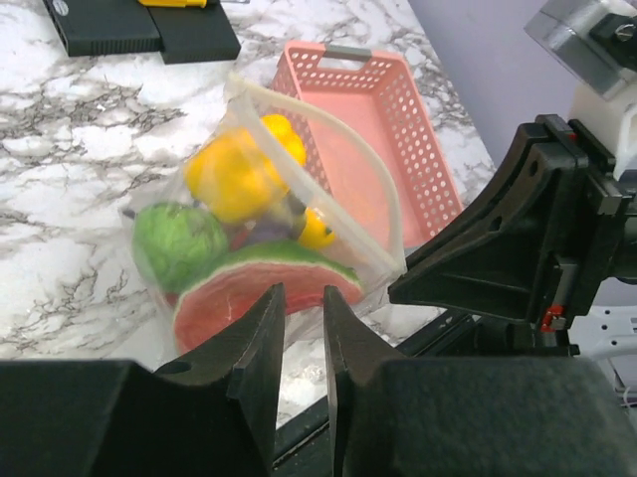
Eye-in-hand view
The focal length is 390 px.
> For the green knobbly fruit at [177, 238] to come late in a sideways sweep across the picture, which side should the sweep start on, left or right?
Right.
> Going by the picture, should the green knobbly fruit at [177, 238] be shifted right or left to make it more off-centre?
Left.
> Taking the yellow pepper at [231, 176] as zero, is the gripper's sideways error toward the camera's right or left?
Right.
